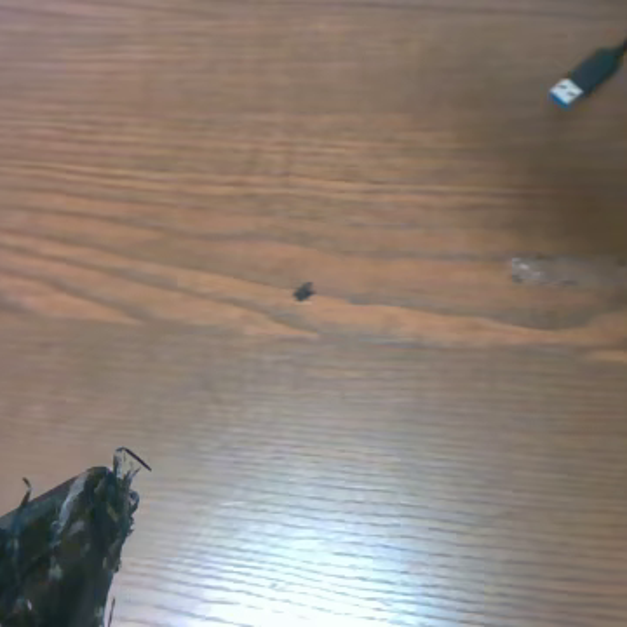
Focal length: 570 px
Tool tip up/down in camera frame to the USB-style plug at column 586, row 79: Up
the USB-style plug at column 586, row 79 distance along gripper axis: 25.4 centimeters
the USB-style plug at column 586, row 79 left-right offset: 10.0 centimeters to the right
